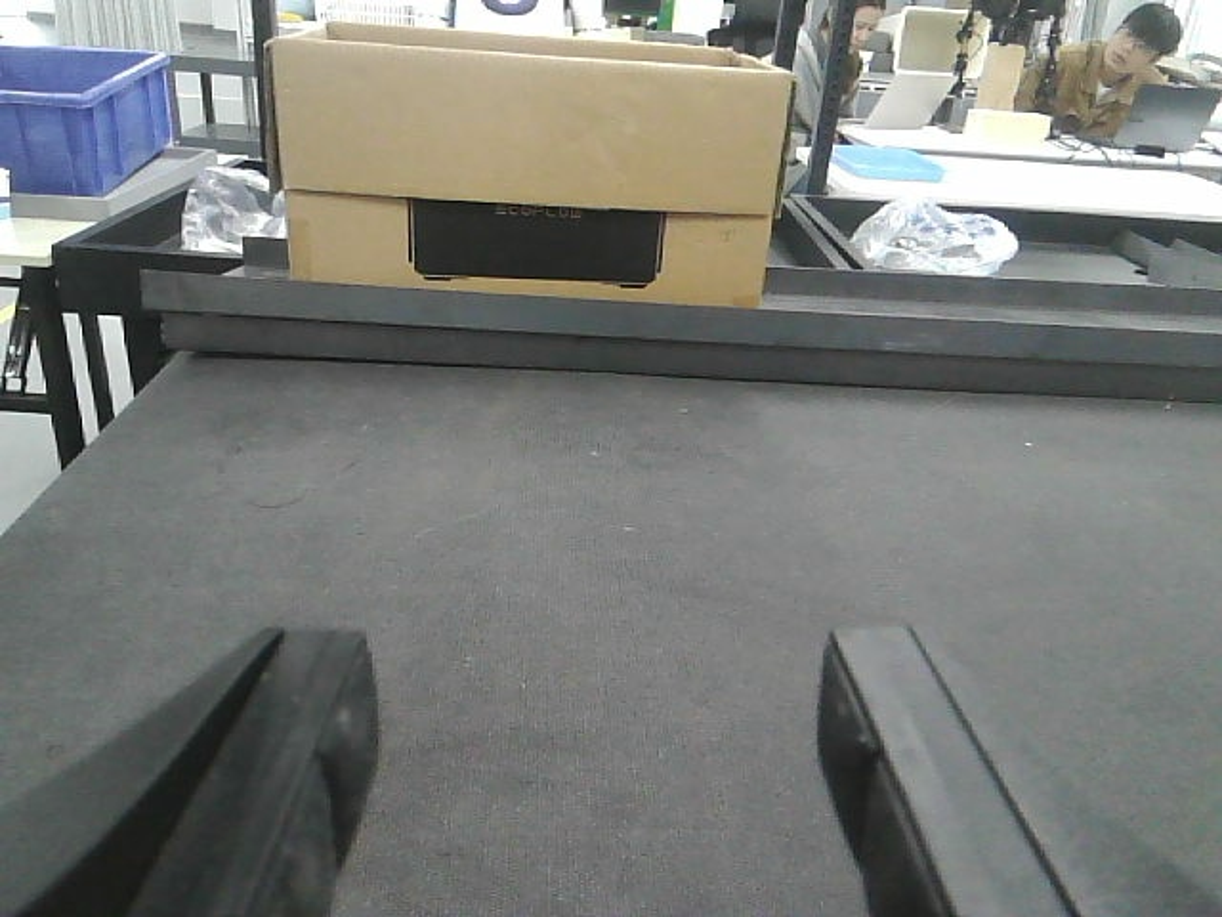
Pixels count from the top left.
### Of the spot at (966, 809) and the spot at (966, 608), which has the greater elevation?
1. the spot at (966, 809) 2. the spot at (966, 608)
1

